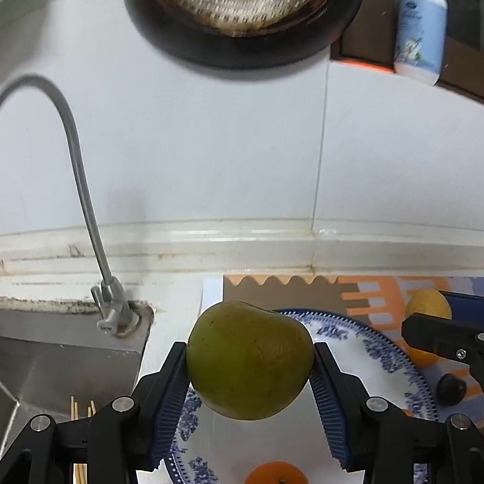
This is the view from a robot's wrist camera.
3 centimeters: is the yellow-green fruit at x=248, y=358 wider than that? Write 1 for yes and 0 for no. 1
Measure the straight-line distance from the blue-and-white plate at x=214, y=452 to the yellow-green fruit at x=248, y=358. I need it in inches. 5.4 inches
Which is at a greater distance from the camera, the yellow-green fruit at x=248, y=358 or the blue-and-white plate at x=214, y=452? The blue-and-white plate
